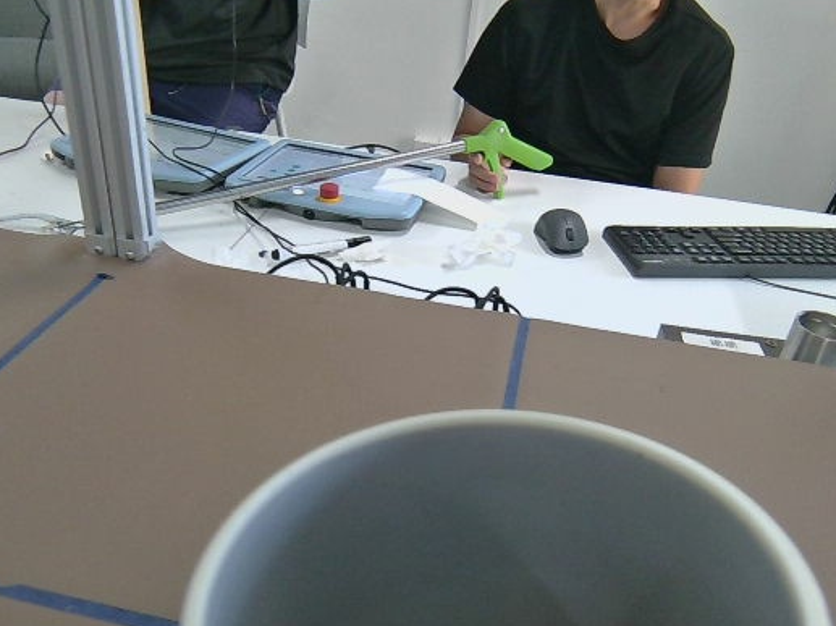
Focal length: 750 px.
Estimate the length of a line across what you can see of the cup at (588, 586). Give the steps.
True size ≈ 8.9 cm
Opposite edges: (190, 586), (817, 586)
Size in the image = 817 - 190 = 627 px
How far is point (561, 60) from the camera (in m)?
1.358
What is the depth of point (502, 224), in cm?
111.8
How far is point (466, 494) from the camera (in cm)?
13.5
